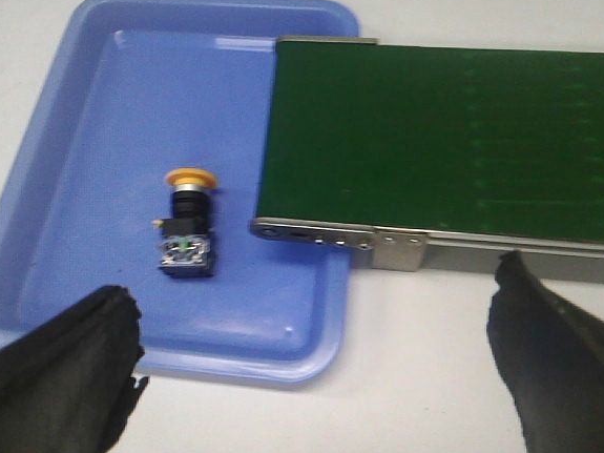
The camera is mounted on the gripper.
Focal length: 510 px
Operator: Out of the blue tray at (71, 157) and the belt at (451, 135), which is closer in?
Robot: belt
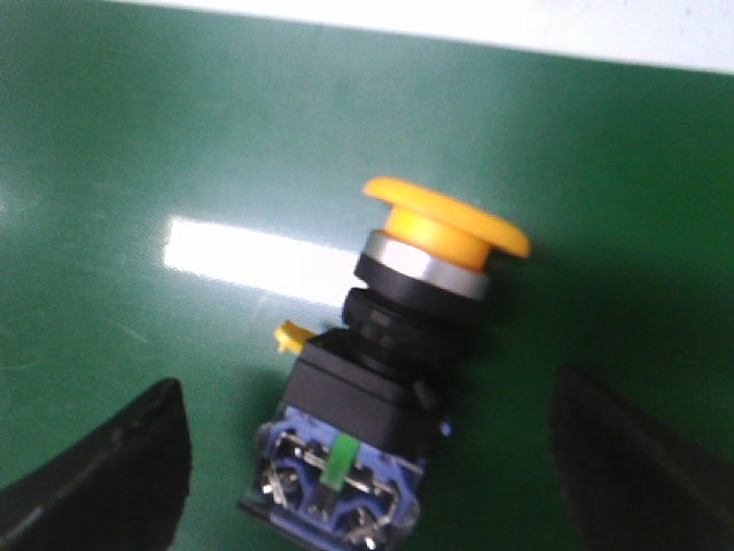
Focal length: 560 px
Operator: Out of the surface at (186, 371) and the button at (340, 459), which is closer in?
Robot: button at (340, 459)
